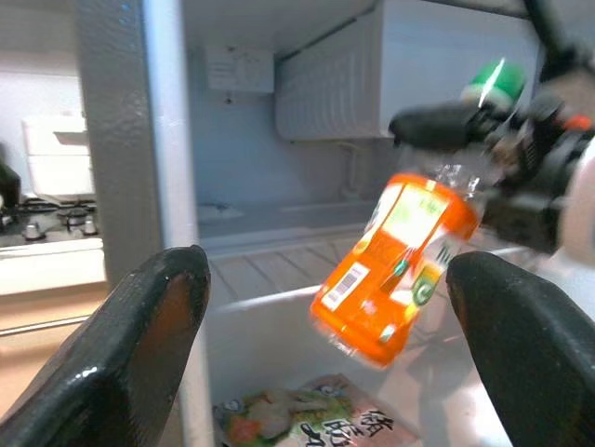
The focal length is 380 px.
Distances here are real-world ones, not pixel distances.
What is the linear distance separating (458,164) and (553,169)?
0.044m

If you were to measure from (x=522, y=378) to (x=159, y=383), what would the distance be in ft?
0.220

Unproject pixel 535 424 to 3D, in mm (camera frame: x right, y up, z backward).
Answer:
(42, -35, -67)

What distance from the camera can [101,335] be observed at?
61 mm

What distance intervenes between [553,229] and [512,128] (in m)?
0.052

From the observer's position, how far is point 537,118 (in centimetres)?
17.5

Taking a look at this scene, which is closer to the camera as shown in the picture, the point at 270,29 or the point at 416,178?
the point at 416,178

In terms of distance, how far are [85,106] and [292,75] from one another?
31.7 centimetres

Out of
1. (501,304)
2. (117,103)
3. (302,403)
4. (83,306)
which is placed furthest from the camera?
(83,306)

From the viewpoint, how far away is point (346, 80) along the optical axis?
0.332m

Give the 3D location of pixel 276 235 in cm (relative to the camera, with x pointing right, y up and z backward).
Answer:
(-2.4, -1.1, -39.0)

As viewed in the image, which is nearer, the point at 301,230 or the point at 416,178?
the point at 416,178

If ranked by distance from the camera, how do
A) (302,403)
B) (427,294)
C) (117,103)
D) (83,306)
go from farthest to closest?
(83,306) > (302,403) > (427,294) > (117,103)

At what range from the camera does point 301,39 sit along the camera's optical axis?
1.271 feet

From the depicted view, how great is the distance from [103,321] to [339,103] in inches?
12.64

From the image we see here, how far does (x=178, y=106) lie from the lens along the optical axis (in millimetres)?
144

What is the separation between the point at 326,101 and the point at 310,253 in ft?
0.497

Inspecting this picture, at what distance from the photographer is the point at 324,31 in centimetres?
35.3

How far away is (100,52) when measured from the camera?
14.2 centimetres

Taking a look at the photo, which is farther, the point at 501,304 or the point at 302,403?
the point at 302,403

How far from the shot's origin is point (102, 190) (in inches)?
6.21

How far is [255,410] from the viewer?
1.082 ft

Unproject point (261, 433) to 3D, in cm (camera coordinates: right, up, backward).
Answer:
(-3.1, -16.9, -30.4)
